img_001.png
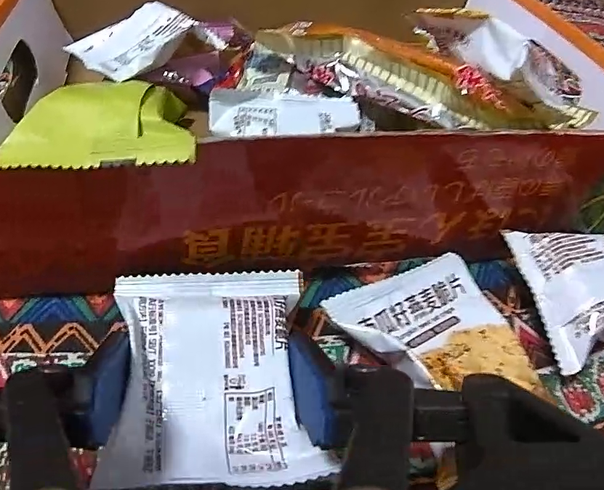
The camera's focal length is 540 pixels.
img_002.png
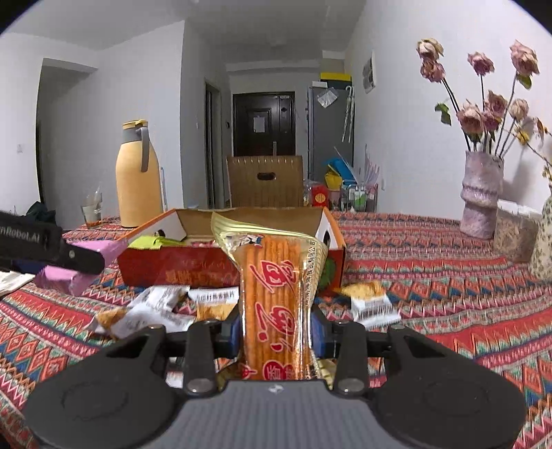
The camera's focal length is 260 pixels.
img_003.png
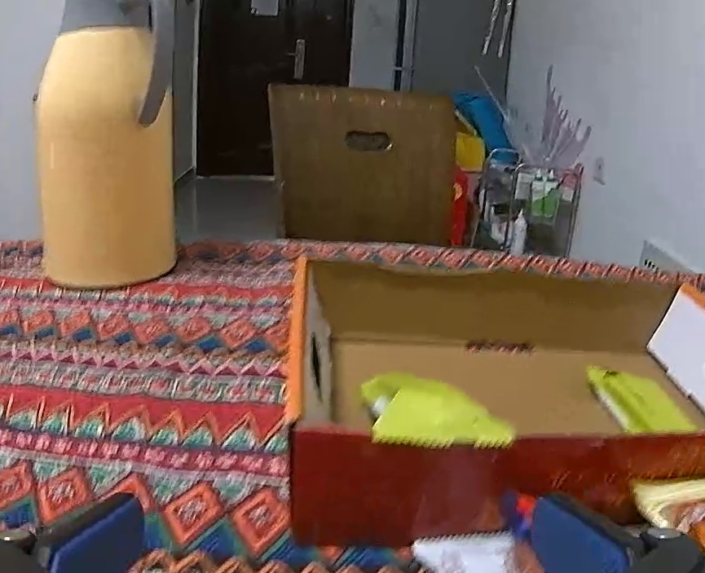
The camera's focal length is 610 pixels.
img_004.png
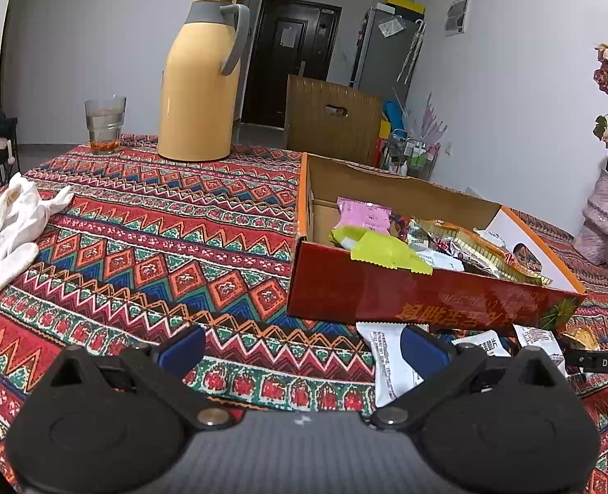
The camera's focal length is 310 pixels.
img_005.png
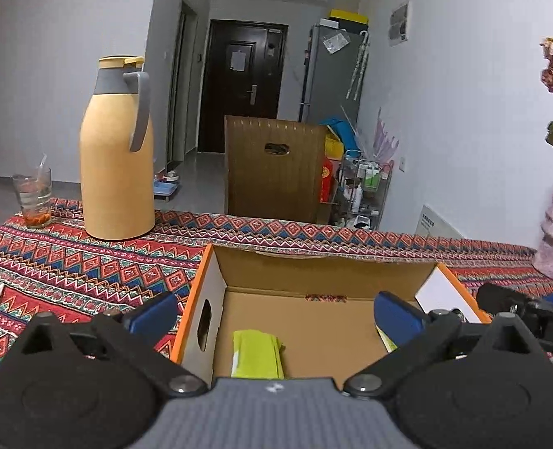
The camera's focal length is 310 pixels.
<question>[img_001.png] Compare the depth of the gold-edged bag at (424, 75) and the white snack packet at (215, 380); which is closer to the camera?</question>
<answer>The white snack packet</answer>
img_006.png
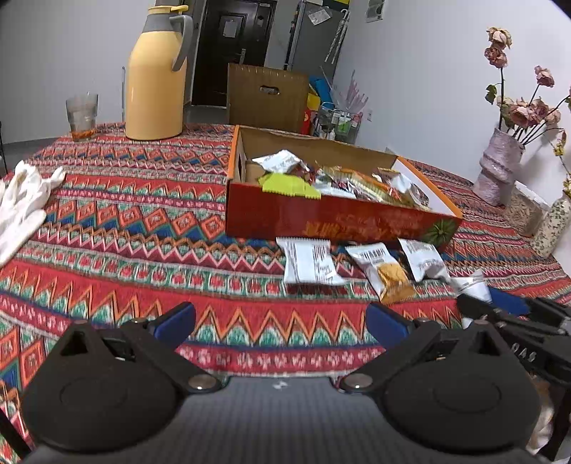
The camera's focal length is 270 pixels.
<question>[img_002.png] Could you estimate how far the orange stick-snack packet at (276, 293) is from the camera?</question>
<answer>4.5 inches</answer>
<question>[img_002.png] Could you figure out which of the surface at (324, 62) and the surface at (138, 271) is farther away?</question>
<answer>The surface at (324, 62)</answer>
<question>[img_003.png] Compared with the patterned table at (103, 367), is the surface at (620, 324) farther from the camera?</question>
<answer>Yes</answer>
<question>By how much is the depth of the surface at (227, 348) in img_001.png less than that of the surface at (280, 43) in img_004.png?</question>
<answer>147.0 inches</answer>
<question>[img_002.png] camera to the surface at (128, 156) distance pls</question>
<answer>23.5 inches</answer>
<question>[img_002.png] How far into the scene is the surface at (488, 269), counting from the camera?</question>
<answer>14.8 inches</answer>
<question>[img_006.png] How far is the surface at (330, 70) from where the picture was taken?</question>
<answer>102.2 inches</answer>
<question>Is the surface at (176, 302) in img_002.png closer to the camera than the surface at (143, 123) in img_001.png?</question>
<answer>No</answer>
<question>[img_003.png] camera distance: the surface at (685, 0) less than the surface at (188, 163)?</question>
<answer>Yes</answer>
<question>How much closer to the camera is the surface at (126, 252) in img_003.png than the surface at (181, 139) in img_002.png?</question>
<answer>82.0 inches</answer>
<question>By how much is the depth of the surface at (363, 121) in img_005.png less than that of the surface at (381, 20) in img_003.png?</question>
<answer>72.5 inches</answer>
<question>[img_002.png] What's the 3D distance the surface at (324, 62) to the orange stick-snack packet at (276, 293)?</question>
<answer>164.2 inches</answer>
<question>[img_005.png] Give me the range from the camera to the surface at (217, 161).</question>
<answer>165.3 inches</answer>
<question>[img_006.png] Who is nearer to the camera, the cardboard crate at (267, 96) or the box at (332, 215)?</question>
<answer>The box</answer>
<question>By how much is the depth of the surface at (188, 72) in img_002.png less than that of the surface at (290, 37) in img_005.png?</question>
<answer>62.6 inches</answer>
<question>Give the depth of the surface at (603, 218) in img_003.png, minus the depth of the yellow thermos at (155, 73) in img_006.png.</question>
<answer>57.9 inches</answer>
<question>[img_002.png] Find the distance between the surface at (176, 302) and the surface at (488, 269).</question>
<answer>21.6 inches</answer>
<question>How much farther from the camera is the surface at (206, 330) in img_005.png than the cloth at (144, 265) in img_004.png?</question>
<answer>1.8 inches</answer>
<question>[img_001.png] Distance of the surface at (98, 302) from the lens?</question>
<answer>7.5 inches</answer>
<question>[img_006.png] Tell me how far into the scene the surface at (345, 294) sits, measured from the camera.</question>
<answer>10.3 inches</answer>
